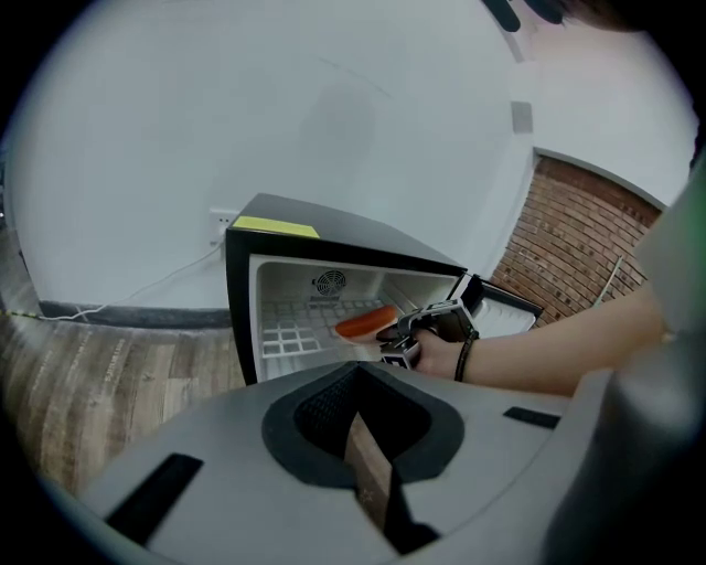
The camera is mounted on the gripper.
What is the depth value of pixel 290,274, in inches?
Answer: 15
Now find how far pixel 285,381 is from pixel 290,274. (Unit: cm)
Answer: 34
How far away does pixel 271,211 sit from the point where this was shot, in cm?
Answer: 20
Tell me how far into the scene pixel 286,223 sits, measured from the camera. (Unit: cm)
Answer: 17
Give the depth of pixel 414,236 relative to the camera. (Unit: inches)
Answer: 28
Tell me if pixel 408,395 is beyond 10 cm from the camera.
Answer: no
